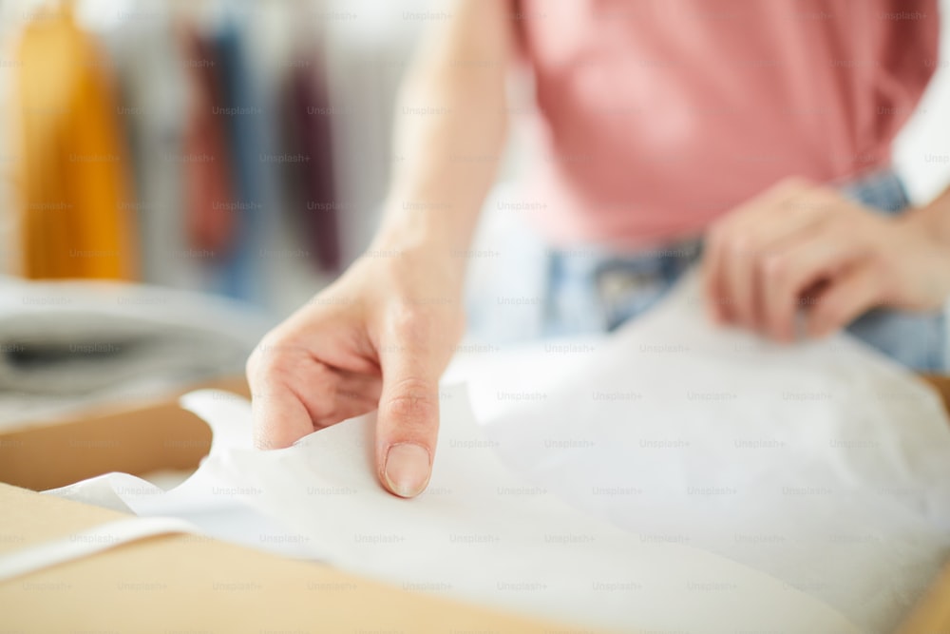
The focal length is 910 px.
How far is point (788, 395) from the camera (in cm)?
83.6
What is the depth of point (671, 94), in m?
1.07
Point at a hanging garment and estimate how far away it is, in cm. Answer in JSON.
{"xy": [207, 155], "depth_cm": 242.7}
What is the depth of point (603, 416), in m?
0.78
